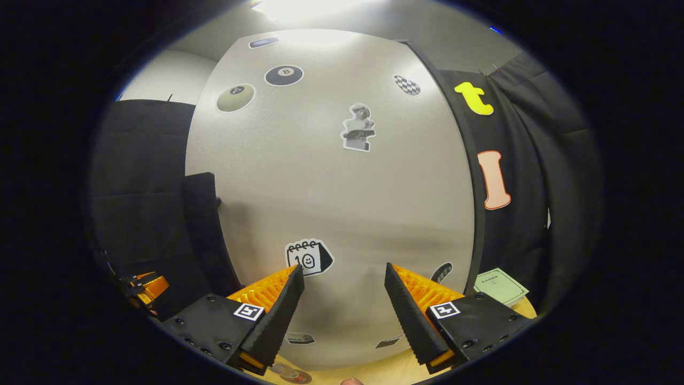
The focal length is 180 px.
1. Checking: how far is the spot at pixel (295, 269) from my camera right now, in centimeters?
13.4
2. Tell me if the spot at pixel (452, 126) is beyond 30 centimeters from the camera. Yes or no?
no
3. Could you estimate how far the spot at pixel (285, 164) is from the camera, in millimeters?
148
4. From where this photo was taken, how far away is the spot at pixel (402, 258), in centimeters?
17.6
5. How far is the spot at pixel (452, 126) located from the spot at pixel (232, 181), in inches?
12.0
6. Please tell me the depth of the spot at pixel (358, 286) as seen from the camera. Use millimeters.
160
